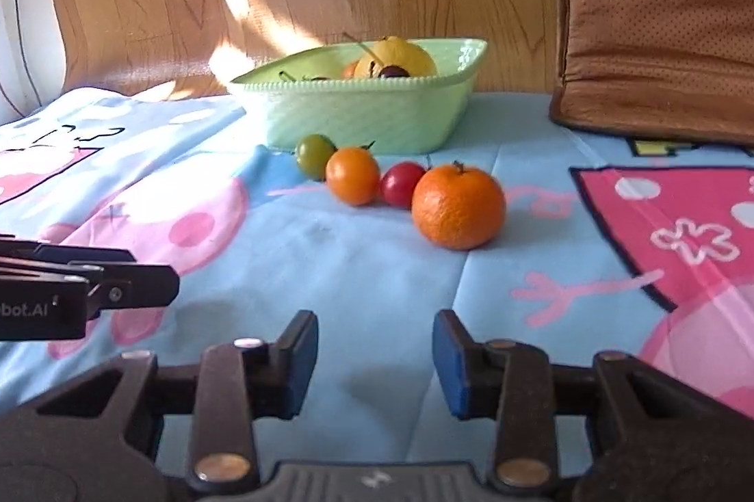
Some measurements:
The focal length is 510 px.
The brown cushion located at (728, 5): which way does the orange fruit located at (458, 205) have to move to get there, right or left? Answer: Right.
is the brown cushion located at (728, 5) farther from the camera than the orange fruit located at (458, 205) or closer? one word please Answer: Farther.
Where the green tomato located at (314, 150) is the reference, is the brown cushion located at (728, 5) right or left of it in the photo? Answer: Right.
Locate the brown cushion located at (728, 5) first; is the pale green basket located at (409, 115) on its left or right side in the image? Answer: Left.
With the gripper camera view in mind, would the orange fruit located at (458, 205) be narrower than 3 cm? Answer: No.
As seen in the frame, should the brown cushion located at (728, 5) be carried up or down to reach the green tomato located at (314, 150)? Answer: Down.
Judging by the image, which way, down or up, should the orange fruit located at (458, 205) go to reach the pale green basket located at (409, 115)? Answer: Up.
If the robot picked up the orange fruit located at (458, 205) and carried it to the pale green basket located at (409, 115), would that object end up farther from the camera or closer to it than where it started? Answer: Farther.
